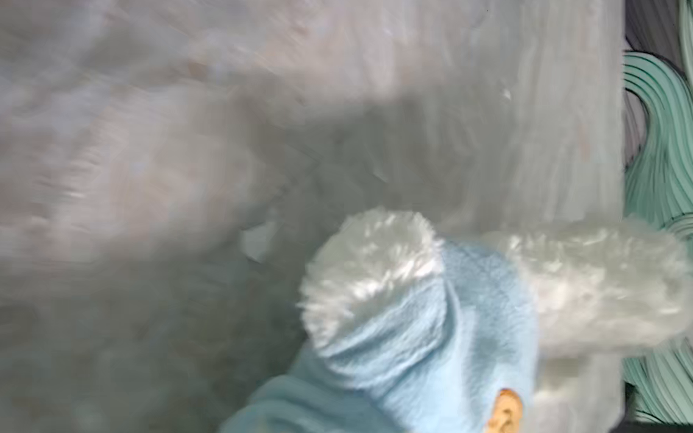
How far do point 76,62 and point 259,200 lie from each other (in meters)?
0.080

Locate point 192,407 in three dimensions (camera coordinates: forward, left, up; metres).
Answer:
(0.177, 0.064, -0.076)

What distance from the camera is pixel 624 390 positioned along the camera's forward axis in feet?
2.069

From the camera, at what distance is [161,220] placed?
0.166 meters

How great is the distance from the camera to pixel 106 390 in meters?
0.156

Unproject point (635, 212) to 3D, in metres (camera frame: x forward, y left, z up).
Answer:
(0.613, -0.453, 0.004)

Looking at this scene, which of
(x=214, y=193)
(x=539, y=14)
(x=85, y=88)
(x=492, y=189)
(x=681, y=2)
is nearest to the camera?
(x=85, y=88)

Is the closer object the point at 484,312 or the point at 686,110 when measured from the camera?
the point at 484,312

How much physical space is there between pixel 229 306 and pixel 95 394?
0.055 metres

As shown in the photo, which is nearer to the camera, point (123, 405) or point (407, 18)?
point (123, 405)

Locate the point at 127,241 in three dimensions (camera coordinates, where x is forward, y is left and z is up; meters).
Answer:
(0.159, 0.081, -0.009)

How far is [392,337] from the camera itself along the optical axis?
0.421 ft

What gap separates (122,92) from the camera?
0.156 meters

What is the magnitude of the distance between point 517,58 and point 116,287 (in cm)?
33.2

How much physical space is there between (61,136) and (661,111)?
0.703 metres

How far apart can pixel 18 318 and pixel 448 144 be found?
242 millimetres

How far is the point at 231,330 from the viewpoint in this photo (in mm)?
186

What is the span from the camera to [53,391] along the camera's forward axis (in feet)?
0.479

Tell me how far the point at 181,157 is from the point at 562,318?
182 mm

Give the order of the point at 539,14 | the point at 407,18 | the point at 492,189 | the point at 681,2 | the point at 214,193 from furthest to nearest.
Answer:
the point at 681,2
the point at 539,14
the point at 492,189
the point at 407,18
the point at 214,193

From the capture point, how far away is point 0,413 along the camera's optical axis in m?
0.137

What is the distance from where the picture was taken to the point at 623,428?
0.179 m

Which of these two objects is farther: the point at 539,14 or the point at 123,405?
the point at 539,14
